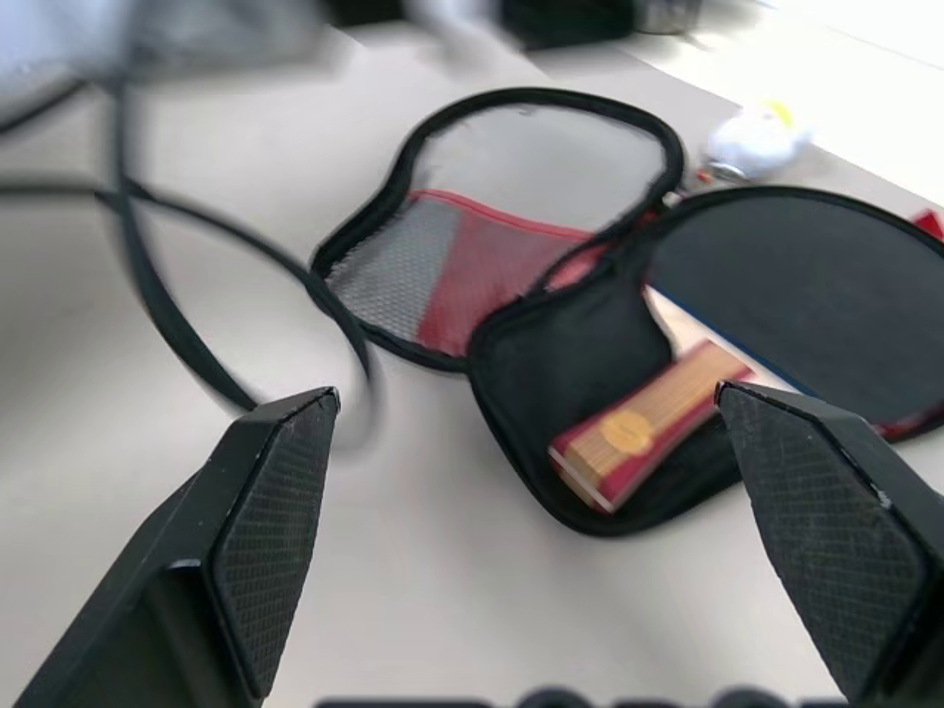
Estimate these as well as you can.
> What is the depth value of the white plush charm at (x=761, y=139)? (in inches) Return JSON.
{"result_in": 14.3}
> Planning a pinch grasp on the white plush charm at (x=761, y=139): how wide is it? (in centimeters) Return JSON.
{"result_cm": 4.2}
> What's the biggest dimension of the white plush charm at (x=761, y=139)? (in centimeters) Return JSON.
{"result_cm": 6.8}
